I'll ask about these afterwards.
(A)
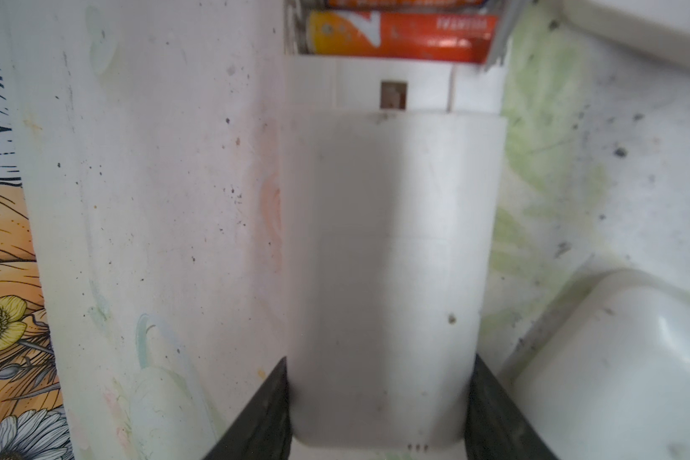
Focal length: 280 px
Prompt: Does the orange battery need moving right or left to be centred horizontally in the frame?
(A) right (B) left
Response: (B) left

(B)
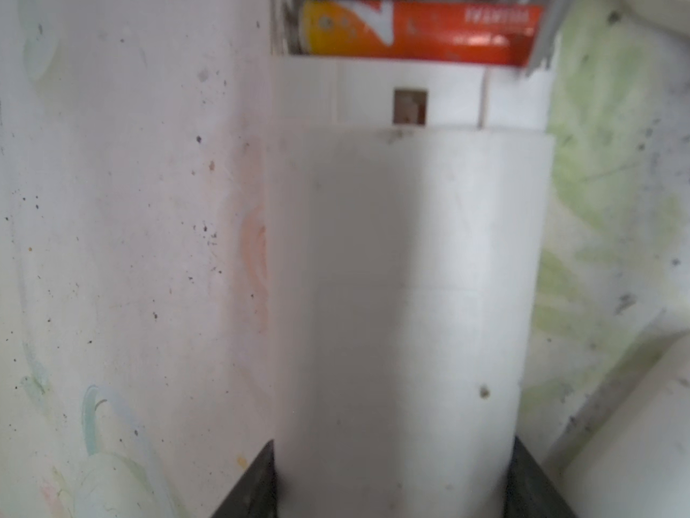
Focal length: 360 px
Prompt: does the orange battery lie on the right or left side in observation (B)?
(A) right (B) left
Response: (A) right

